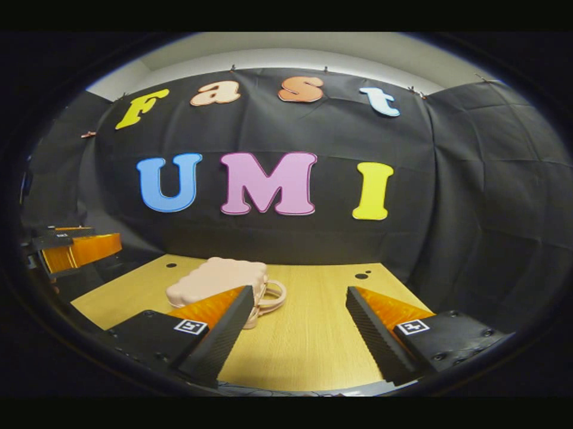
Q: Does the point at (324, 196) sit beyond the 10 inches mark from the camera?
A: Yes.
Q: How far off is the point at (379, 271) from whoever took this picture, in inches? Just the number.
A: 26.7
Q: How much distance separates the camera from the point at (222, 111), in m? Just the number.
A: 0.597
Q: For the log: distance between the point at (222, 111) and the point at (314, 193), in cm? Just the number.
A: 57.5
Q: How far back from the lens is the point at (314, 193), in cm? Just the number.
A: 68.0
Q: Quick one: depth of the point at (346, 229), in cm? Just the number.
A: 71.8
